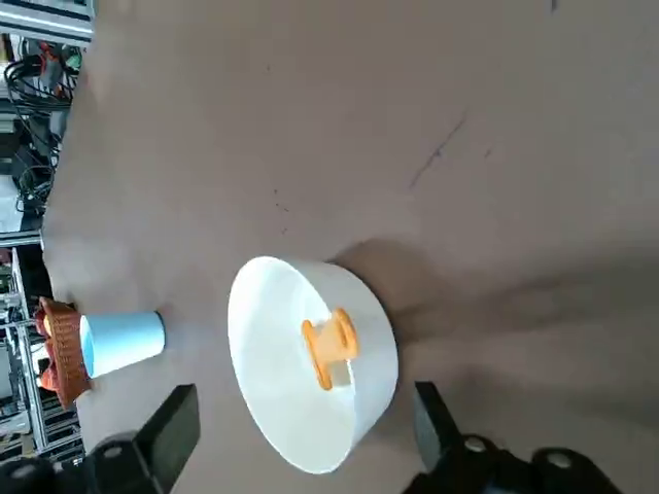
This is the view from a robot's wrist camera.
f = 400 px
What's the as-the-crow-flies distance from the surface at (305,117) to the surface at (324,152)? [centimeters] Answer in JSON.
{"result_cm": 2.8}
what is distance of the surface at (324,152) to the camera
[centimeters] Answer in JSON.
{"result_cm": 23.9}
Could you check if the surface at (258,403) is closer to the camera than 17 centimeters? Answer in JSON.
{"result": false}
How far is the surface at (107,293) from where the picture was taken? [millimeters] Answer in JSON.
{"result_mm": 736}
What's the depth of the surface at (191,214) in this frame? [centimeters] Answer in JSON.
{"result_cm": 39.9}
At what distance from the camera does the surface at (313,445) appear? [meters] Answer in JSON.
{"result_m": 0.223}
